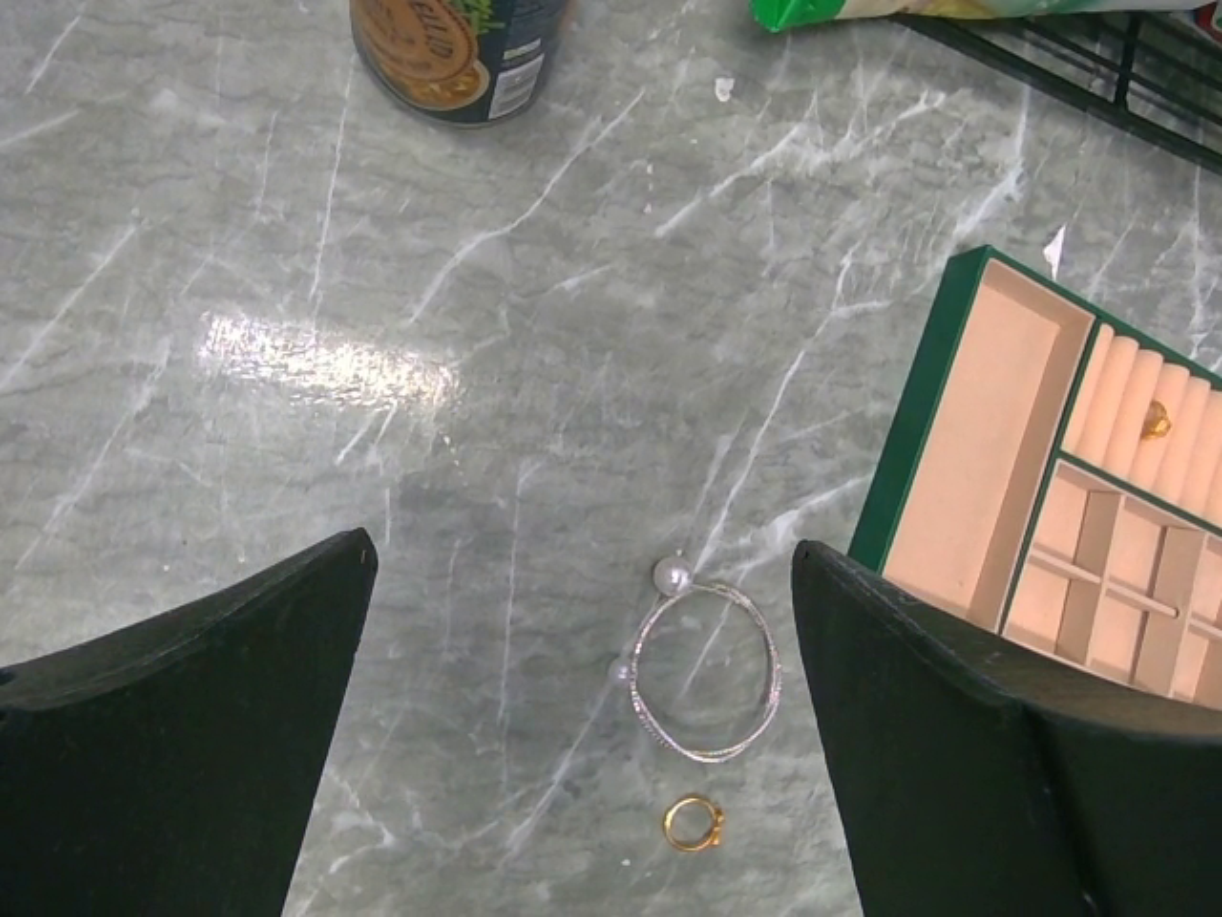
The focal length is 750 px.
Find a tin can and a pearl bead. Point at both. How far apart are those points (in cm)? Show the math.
Tin can: pixel (464, 62), depth ≈ 22.6 cm
Pearl bead: pixel (673, 574), depth ≈ 29.1 cm
Offset in the image plane ≈ 17.9 cm
Depth offset = 29.1 − 22.6 = 6.5 cm
Total distance = √(offset in the image plane² + depth offset²) = √(17.9² + 6.5²) = 19.0 cm
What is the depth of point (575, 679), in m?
0.291
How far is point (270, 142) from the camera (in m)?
0.259
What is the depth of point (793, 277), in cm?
31.3
